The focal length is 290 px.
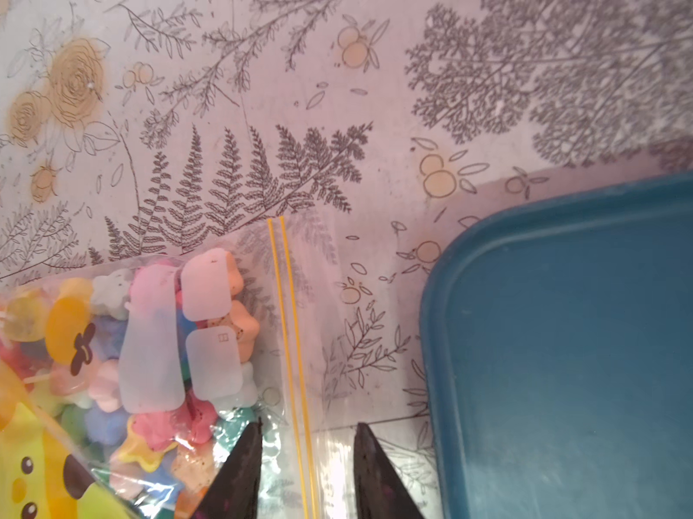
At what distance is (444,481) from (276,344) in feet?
0.25

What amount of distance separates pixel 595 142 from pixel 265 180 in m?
0.11

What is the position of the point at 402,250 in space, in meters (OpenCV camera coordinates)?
(0.020, -0.003, 0.113)

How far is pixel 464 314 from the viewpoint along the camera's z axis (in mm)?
107

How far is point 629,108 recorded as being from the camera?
104 millimetres

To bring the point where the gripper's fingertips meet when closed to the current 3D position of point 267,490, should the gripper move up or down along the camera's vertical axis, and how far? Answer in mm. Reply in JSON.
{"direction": "down", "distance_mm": 41}

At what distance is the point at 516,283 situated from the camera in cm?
10.6

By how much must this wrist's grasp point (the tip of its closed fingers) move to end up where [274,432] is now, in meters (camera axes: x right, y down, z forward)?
(-0.019, 0.016, 0.027)

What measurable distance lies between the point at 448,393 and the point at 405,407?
17 mm

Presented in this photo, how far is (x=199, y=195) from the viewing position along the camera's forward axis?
0.412 ft

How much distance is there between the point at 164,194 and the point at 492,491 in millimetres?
172

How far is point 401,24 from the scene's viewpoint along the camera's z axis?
0.373ft

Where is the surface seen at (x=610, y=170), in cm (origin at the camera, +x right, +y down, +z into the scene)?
(8.2, -2.6, 10.5)

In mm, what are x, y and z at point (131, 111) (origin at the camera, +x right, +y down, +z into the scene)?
(-105, -68, 131)

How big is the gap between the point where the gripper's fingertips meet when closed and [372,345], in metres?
0.04

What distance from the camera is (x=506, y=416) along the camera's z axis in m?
0.10

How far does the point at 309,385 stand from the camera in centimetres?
11.7

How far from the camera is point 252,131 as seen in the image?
122 millimetres

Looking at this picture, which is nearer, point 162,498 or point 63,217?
point 162,498

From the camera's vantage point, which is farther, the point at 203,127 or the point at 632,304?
the point at 203,127

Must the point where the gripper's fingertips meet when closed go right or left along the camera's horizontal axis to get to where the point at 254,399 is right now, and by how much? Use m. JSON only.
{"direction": "left", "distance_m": 0.027}

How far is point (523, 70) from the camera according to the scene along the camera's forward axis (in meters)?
0.11

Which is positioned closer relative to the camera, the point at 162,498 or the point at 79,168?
the point at 162,498

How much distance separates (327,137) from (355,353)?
0.266 ft
